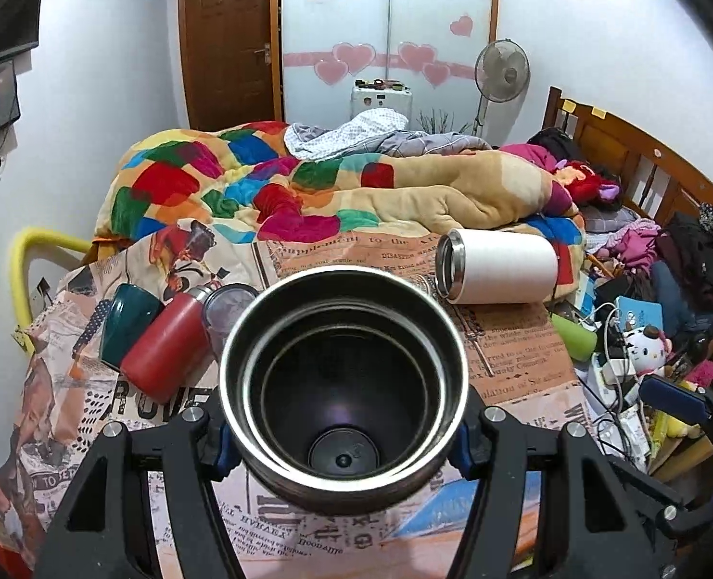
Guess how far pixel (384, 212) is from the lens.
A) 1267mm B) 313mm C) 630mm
C)

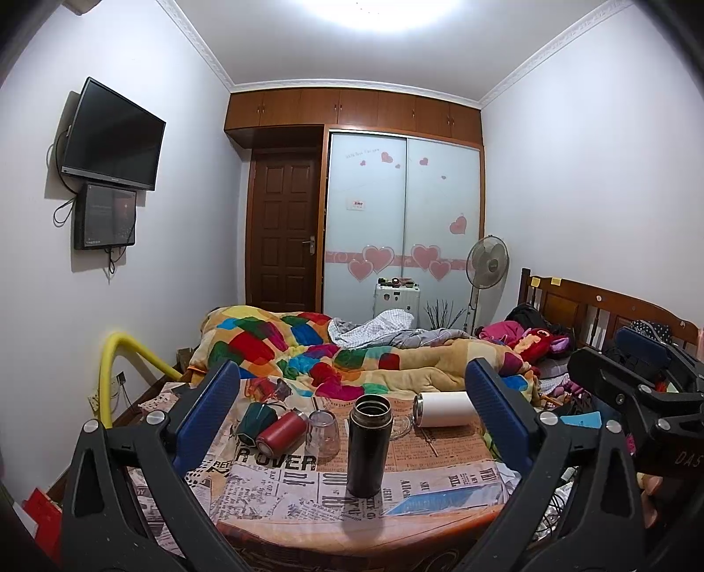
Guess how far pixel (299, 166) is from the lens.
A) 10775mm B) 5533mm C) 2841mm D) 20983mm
C)

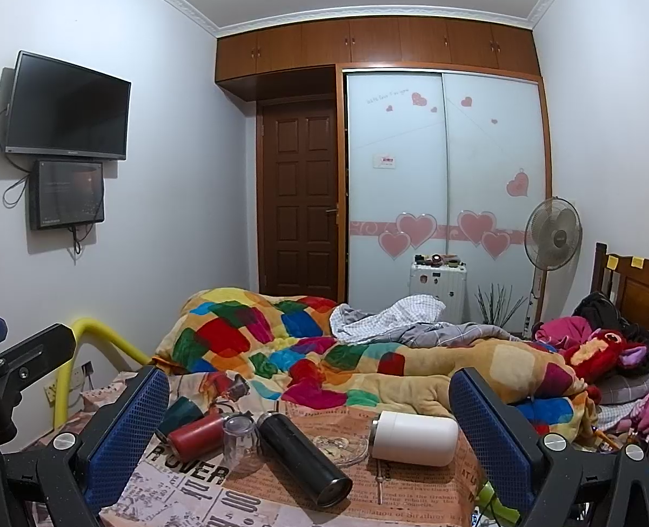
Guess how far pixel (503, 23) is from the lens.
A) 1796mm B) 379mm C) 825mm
A)

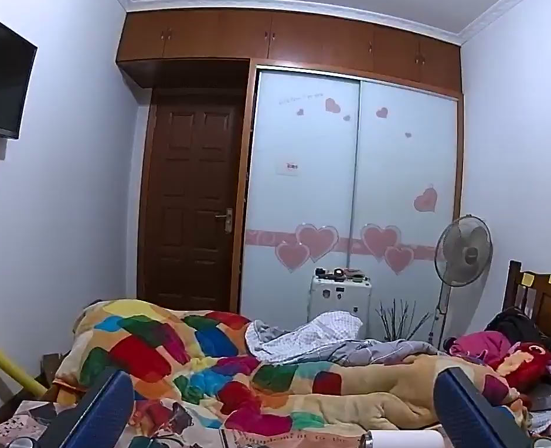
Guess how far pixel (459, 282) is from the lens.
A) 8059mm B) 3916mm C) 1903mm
C)

